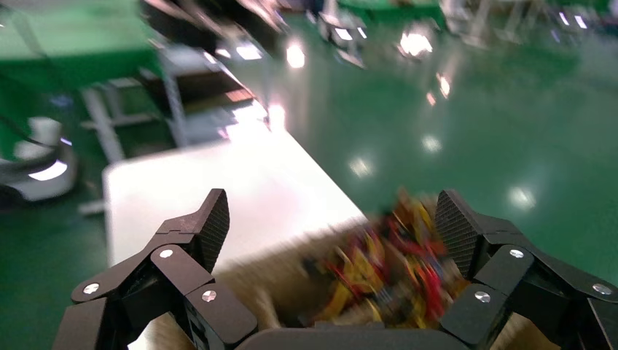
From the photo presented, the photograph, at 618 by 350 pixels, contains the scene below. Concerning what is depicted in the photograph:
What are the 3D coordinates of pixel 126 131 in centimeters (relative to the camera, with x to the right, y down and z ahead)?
(-129.2, -32.9, 220.8)

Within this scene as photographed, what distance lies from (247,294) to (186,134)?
1.506 m

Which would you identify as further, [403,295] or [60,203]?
[60,203]

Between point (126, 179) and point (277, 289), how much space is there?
0.726 metres

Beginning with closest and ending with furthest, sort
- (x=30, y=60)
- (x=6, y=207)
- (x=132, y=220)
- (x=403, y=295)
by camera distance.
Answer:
(x=403, y=295) → (x=132, y=220) → (x=30, y=60) → (x=6, y=207)

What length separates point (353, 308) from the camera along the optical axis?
1.181 ft

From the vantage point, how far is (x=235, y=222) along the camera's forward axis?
2.580 ft

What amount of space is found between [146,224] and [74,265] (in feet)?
2.979

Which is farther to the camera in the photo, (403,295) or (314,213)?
(314,213)

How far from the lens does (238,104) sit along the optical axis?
1.867 meters

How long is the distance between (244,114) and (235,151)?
3.073 feet

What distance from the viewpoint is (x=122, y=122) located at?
88.77 inches

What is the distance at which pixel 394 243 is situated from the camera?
41.3 centimetres

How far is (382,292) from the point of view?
1.180 feet

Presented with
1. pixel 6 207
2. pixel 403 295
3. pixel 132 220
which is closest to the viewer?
pixel 403 295

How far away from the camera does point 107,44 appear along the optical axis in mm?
1149

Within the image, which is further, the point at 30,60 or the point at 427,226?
the point at 30,60

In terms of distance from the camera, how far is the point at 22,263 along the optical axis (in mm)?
1380

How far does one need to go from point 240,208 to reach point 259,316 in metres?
0.504

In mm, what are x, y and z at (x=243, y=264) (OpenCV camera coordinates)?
(-78, 98, 363)

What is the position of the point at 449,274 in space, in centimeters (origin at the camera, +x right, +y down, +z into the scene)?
(17.3, 12.0, 39.5)

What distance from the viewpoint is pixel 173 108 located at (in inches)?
61.18

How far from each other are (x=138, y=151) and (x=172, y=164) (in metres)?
1.255
